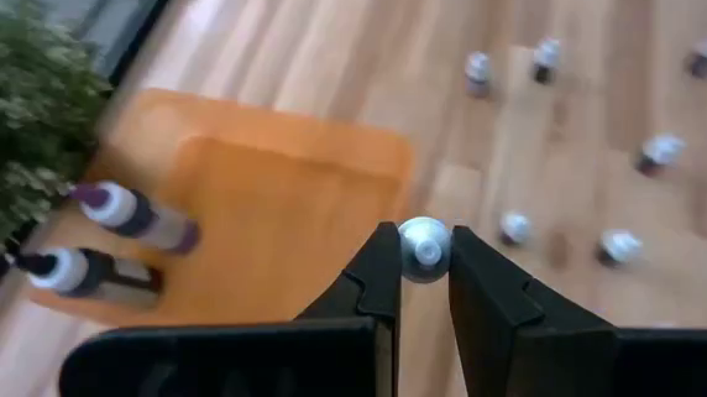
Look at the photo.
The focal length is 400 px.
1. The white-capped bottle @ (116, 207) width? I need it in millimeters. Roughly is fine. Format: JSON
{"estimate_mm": 32}
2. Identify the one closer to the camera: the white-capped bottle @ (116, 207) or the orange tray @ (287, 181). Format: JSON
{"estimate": "white-capped bottle"}
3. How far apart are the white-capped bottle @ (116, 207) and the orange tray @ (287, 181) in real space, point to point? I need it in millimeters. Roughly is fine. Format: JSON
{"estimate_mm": 135}
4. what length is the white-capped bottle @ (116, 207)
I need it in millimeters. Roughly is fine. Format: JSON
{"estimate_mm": 105}
